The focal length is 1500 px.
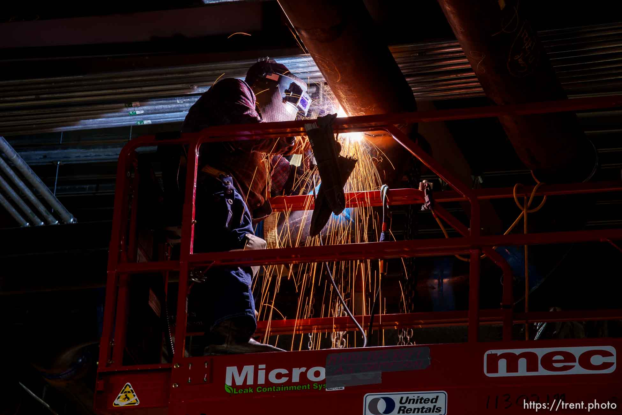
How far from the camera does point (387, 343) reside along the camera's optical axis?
15414 mm

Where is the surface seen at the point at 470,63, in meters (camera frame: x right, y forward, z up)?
(0.93, 8.67, 0.83)

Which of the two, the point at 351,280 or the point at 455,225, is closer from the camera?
the point at 455,225

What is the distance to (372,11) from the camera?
35.9 ft

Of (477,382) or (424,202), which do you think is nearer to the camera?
(477,382)

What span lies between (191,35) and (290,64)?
86 centimetres

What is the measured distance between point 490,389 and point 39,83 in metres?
6.79

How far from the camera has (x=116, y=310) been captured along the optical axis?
7.47 m

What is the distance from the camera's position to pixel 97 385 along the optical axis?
6.93m

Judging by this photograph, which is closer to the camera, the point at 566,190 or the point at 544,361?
the point at 544,361

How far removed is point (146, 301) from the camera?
7996mm

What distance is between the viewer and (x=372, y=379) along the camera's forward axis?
6473 mm

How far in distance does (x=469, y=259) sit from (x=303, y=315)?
11.0 ft

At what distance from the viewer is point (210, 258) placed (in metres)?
7.11

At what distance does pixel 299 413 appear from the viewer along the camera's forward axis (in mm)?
6469

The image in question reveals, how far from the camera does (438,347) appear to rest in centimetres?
651

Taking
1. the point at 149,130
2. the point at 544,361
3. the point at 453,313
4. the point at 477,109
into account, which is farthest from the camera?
the point at 149,130

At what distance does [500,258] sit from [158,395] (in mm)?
2650

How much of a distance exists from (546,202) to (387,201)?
183cm

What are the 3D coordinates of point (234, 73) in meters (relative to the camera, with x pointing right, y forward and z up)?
(-0.62, 12.05, 1.08)

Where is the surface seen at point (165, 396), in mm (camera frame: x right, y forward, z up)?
(-667, 6859, -866)

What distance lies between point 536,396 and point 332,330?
312cm

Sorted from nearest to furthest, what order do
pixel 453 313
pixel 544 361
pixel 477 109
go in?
1. pixel 544 361
2. pixel 477 109
3. pixel 453 313
